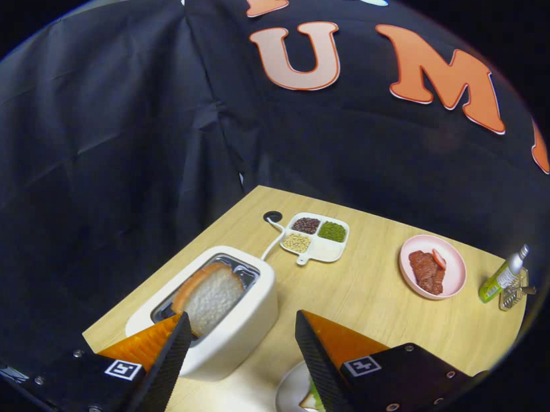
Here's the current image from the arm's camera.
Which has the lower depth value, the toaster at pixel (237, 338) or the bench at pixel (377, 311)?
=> toaster
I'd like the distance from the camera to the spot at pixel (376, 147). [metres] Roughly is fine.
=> 0.61
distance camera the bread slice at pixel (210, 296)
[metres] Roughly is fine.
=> 0.21
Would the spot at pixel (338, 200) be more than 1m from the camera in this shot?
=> no
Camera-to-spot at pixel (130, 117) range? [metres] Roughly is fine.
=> 0.59
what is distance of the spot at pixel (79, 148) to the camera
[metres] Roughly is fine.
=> 0.46
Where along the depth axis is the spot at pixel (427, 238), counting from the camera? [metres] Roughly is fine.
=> 0.48
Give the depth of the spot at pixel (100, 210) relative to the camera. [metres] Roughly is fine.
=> 0.57
